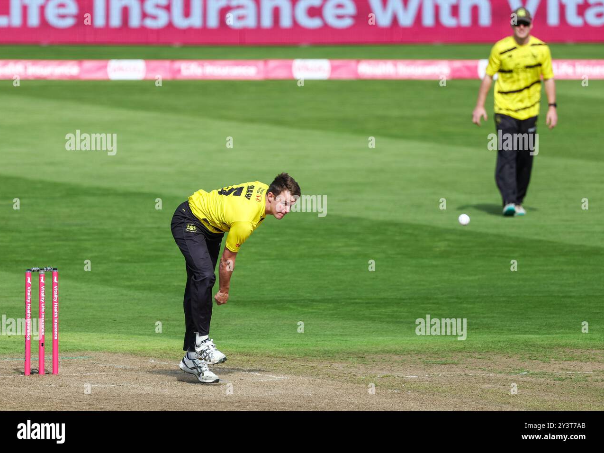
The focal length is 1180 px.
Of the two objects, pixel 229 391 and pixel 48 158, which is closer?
pixel 229 391

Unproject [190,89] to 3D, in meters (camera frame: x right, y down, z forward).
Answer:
(-3.00, -3.67, 31.55)

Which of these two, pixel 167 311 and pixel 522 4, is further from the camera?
pixel 522 4

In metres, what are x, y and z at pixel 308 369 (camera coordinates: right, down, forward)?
(0.06, 1.34, 11.03)

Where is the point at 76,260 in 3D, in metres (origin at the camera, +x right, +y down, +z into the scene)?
(-3.18, 0.48, 16.56)

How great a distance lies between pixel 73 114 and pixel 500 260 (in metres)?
14.2

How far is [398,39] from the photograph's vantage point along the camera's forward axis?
33908mm

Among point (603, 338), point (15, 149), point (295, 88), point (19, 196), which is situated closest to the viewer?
point (603, 338)

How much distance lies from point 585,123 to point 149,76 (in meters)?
11.8

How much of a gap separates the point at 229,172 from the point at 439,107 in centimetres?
854

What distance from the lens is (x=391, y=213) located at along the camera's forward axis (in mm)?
19798

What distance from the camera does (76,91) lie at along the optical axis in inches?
1207

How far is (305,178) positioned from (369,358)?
1101cm

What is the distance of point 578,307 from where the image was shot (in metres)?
14.1

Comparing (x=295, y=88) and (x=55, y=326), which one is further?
(x=295, y=88)

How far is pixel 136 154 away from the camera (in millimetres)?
24514

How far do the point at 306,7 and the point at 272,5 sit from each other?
0.97 metres

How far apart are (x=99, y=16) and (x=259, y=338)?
883 inches

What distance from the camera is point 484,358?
11610mm

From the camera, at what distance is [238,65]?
3259cm

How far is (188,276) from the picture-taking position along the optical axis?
1034cm

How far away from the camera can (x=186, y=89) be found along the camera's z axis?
3147cm
